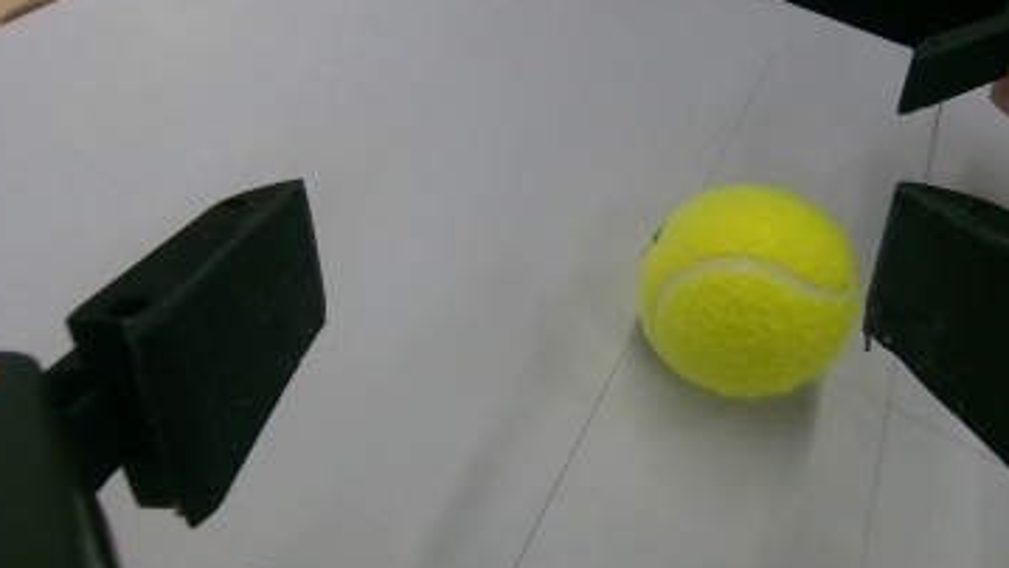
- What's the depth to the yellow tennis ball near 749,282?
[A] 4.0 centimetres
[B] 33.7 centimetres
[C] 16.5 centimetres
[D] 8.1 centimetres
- [C]
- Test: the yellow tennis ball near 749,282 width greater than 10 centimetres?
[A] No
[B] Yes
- [A]
